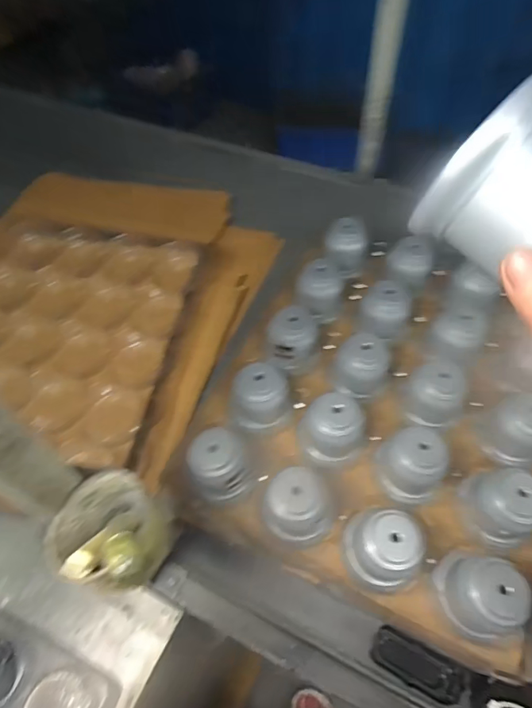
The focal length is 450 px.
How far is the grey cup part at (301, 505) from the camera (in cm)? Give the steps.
Opposite edges: (298, 466), (298, 544)
Physical size ≈ 9.1 cm
Size in the image = 544 - 466 = 78 px
Depth = focal length · physical size / size in the image = 450 · 9.1 / 78 = 52.5 cm
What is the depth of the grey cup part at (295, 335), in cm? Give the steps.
Opposite edges: (292, 305), (292, 372)
Physical size ≈ 9.7 cm
Size in the image = 372 - 305 = 67 px
Depth = focal length · physical size / size in the image = 450 · 9.7 / 67 = 65.1 cm
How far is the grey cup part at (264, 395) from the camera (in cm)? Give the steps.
Opposite edges: (260, 362), (260, 429)
Physical size ≈ 8.9 cm
Size in the image = 429 - 362 = 67 px
Depth = focal length · physical size / size in the image = 450 · 8.9 / 67 = 59.8 cm
